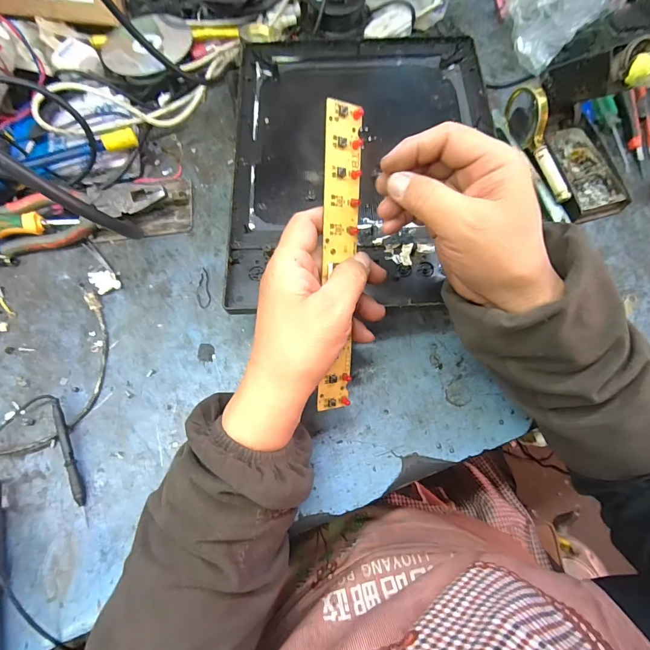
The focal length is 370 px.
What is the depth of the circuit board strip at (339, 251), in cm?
29.1
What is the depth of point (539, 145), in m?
0.424
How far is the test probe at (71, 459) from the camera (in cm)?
33.8
